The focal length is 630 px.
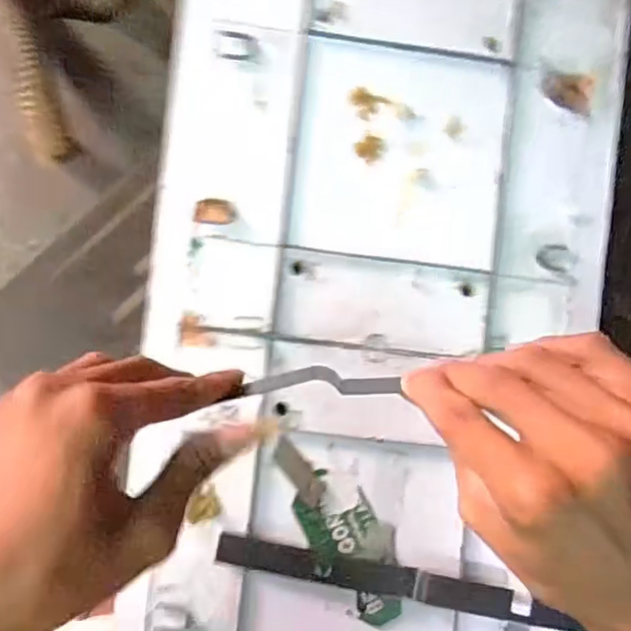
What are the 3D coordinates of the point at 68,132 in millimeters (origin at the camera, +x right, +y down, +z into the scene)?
(-332, -241, 879)

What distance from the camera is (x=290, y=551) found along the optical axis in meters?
0.44

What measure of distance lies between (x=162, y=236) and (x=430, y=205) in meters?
0.20

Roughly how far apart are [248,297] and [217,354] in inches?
1.83

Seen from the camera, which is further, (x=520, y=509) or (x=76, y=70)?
(x=76, y=70)

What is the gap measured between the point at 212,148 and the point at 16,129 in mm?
510

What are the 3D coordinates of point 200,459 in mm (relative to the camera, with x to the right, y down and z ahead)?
(-46, 58, 246)

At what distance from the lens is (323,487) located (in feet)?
1.47

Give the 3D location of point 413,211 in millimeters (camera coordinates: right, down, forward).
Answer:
(73, -75, 492)

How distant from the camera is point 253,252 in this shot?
469mm

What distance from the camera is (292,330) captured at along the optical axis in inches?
18.60

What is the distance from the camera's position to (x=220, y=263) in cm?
46.6

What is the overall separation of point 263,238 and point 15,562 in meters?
0.32

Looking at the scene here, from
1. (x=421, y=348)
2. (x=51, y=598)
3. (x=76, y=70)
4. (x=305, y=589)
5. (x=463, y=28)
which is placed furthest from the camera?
(x=76, y=70)

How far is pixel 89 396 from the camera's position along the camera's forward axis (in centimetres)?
21.6

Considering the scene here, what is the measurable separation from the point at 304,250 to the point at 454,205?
0.12m

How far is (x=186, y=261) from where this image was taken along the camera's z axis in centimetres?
46.4

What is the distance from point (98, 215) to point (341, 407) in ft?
0.74

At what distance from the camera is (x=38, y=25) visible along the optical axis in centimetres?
82.8

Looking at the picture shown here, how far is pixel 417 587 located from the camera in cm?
44.2

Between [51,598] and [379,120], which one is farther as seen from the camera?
[379,120]

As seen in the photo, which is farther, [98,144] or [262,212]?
[98,144]

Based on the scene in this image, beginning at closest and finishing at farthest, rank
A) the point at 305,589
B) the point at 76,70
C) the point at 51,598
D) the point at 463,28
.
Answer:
the point at 51,598
the point at 305,589
the point at 463,28
the point at 76,70
